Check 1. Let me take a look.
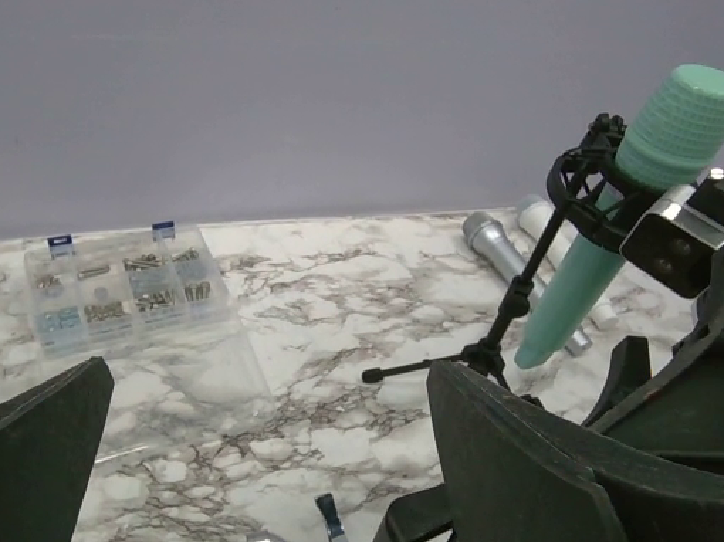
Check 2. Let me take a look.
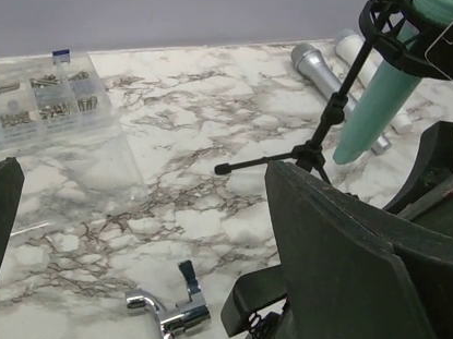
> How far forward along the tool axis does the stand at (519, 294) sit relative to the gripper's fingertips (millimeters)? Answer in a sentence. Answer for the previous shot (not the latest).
It's 236 millimetres.
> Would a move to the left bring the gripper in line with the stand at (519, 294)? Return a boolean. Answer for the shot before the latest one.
False
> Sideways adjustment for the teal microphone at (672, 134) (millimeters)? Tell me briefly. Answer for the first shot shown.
Estimate: 197 millimetres to the right.
